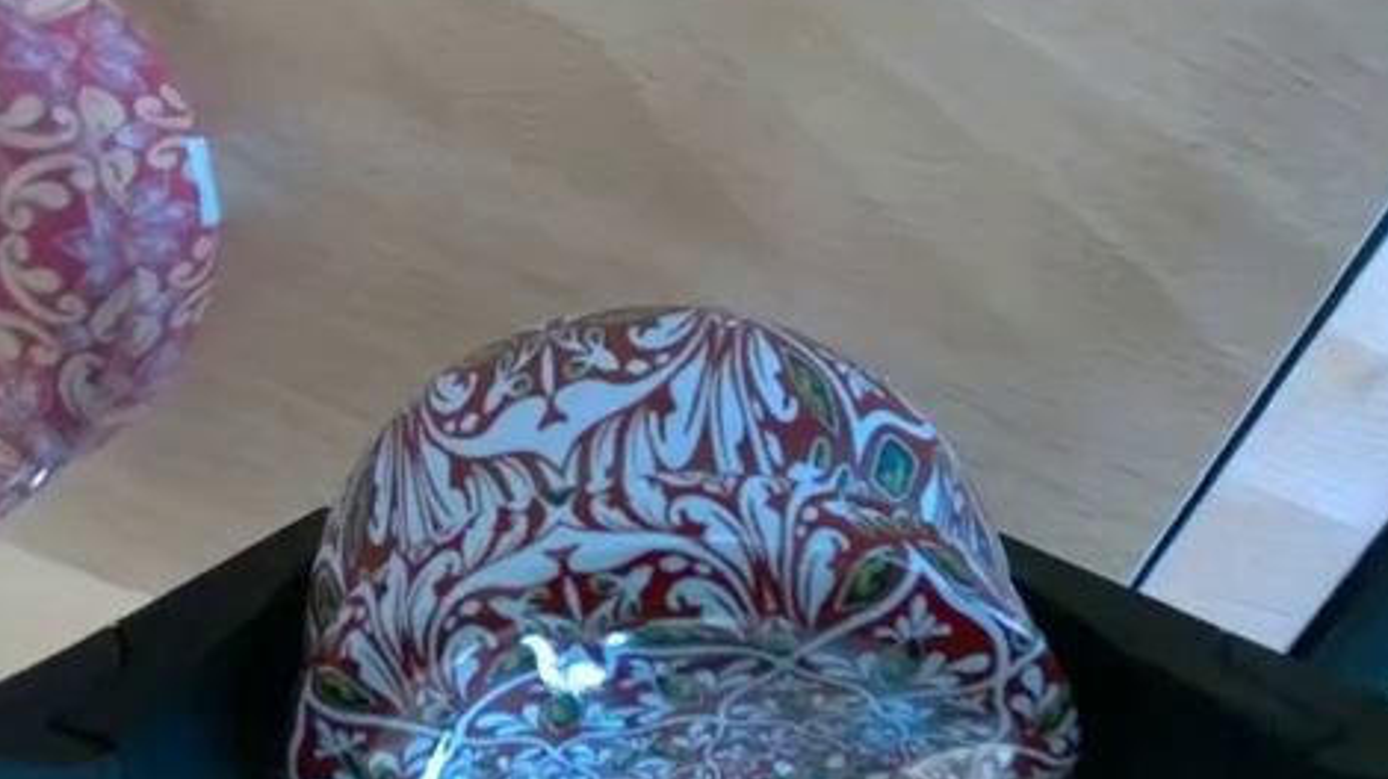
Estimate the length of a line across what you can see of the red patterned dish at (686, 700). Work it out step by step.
Physical size: about 5.4 cm
Edge pixels: (310, 619), (1025, 615)
Size in pixels = sqrt((1025 - 310)^2 + (619 - 615)^2) = 715 px
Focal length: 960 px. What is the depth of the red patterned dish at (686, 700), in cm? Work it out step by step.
Distance = focal length * physical size / size in pixels = 960 * 5.4 / 715 = 7.3 cm
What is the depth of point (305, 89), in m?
0.113
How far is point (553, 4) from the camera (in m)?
0.108
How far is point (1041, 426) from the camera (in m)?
0.121
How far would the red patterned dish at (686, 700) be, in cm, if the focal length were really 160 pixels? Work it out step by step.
Distance = focal length * physical size / size in pixels = 160 * 5.4 / 715 = 1.2 cm
